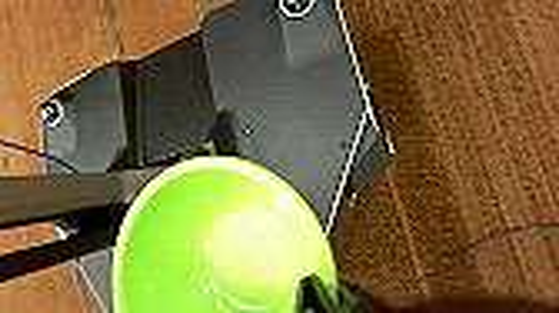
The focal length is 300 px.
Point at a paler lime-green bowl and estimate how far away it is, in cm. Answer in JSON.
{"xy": [221, 241], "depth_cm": 16.4}
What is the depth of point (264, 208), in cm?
17.3
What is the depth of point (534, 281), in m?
0.593
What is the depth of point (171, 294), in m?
0.153
